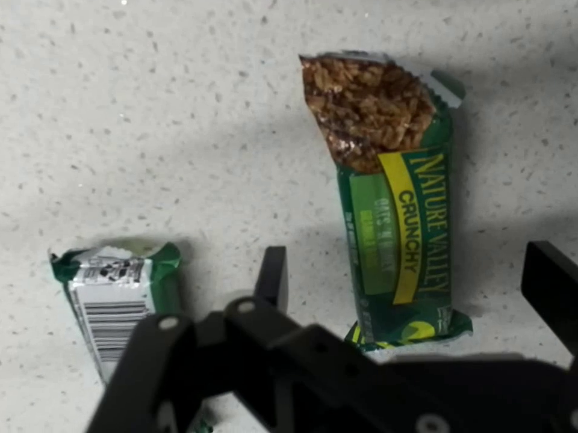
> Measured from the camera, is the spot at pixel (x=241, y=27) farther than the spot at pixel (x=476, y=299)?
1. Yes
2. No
2.
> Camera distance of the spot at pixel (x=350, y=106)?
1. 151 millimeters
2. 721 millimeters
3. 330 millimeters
1.
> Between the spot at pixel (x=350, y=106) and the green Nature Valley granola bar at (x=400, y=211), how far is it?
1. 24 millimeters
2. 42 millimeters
2.
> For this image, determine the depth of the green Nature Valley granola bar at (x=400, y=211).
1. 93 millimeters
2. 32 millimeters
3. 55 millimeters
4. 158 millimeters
4.
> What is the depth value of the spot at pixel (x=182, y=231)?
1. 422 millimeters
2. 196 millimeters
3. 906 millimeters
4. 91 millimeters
2.
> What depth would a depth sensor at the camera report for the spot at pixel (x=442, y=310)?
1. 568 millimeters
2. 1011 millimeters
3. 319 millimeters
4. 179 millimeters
4.
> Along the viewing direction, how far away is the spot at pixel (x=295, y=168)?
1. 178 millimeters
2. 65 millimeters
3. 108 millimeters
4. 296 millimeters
1.
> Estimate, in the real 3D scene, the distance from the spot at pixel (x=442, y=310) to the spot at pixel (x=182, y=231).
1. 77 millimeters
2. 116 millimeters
2.
